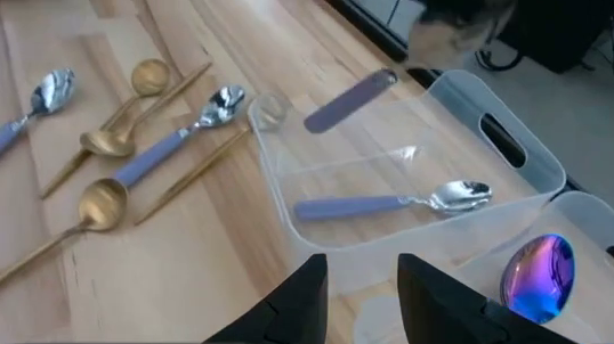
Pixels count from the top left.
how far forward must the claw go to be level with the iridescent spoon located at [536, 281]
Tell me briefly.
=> Around 11.4 centimeters forward.
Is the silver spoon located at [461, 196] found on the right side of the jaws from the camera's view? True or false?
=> True
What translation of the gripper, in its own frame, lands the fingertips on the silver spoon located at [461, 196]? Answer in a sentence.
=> The gripper should go 9.5 centimeters right, 4.6 centimeters down and 19.3 centimeters forward.
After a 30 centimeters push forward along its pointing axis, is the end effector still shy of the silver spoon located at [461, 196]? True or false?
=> False
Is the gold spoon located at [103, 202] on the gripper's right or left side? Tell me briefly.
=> Left, I think.
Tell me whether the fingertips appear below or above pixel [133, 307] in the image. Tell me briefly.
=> The fingertips appear above pixel [133, 307] in the image.
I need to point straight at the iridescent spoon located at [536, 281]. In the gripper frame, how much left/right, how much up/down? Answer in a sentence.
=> It's 12.4 centimeters right and 7.9 centimeters down in the gripper's frame.
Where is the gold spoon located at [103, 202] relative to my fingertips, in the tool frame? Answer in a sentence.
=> It's 17.8 centimeters left, 3.7 centimeters down and 15.3 centimeters forward in the gripper's frame.
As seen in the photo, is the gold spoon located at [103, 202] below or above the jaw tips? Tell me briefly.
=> In the photo, the gold spoon located at [103, 202] is above the jaw tips.
